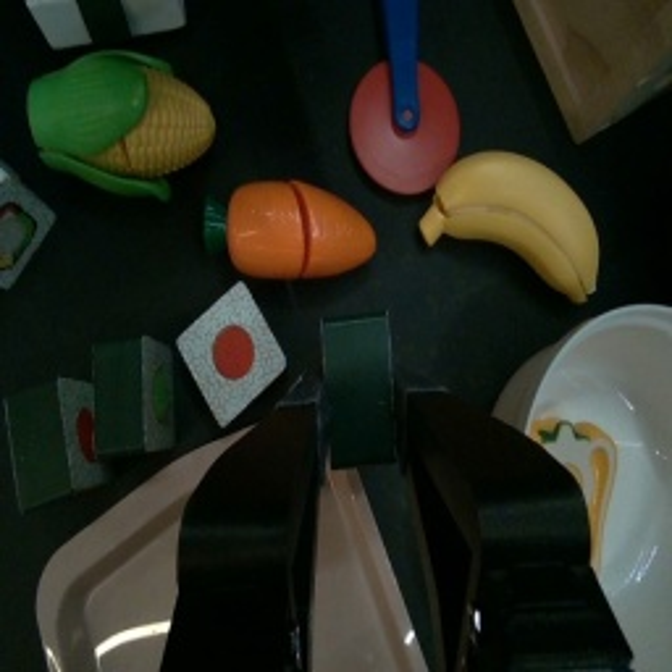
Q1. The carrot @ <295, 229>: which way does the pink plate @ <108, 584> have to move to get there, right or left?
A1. right

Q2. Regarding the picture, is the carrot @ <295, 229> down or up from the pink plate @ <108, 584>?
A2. up

